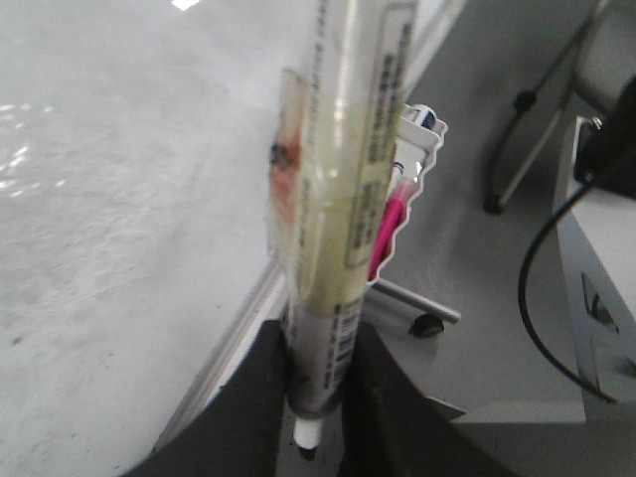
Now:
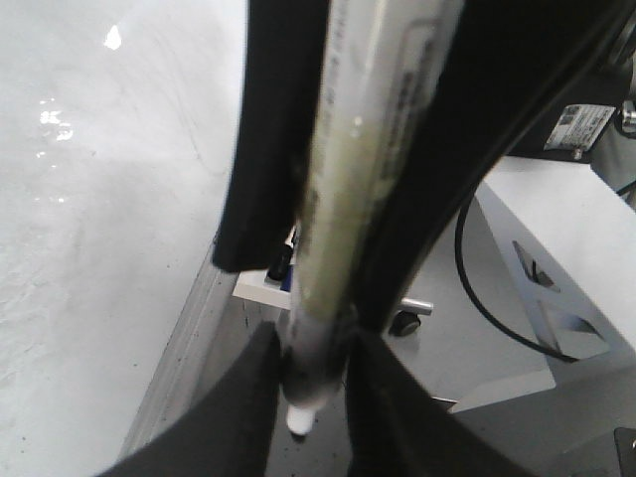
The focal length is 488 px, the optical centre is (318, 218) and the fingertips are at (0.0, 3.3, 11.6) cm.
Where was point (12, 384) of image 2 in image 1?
[110, 298]
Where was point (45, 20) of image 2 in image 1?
out of view
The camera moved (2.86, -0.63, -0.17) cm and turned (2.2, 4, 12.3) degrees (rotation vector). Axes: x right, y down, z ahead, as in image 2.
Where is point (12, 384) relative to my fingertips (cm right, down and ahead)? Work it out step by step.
In image 1: (110, 298)
Lens distortion: small
Without the rotation = (110, 298) rotated by (-2.2, -4, -12.3) degrees = (92, 368)
Disparity in x = 92 - 12 = 80 px
Pixels from centre = 92 - 318 = -226 px
Depth = (focal length × move right - pixels from centre × move ahead) / disparity = (488 × 2.86 - (-226) × (-0.17)) / 80 = (1395.68 - 38.42) / 80 = 1357.26 / 80 = 17.0 cm
Right of the camera ≈ -10.5 cm
Down from the camera ≈ 5.7 cm
From the fingertips = (right, down, depth) - fingertips = (-10.5, 5.7, 17.0) - (0.0, 3.3, 11.6) = (-10.5, 2.4, 5.4) cm
Between the fingers? no
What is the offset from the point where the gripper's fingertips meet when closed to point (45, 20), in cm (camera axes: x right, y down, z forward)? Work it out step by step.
In image 1: out of view, so can't triangulate
Depth ≈ 21.1 cm
Right of the camera = (x - centre x) × depth / focal length = (45 - 318) × 21.1 / 488 = -11.8 cm
Down from the camera = (y - centre y) × depth / focal length = (20 - 218) × 21.1 / 488 = -8.6 cm
From the fingertips = (right, down, depth) - fingertips = (-11.8, -8.6, 21.1) - (0.0, 3.3, 11.6) = (-11.8, -11.9, 9.5) cm
Between the fingers? no
